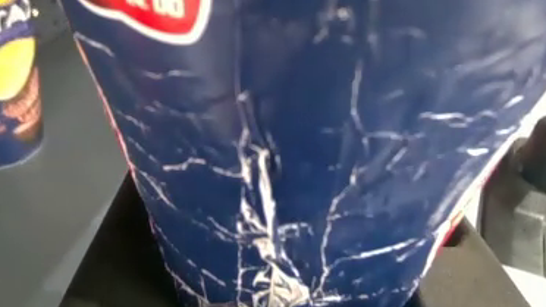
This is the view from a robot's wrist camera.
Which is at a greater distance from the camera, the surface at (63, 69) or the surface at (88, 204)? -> surface at (63, 69)
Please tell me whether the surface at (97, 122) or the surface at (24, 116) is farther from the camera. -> surface at (97, 122)
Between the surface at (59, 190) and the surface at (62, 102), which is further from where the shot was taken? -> surface at (62, 102)
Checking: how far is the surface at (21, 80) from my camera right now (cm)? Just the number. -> 31.1
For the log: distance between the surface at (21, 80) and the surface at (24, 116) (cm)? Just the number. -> 3.2
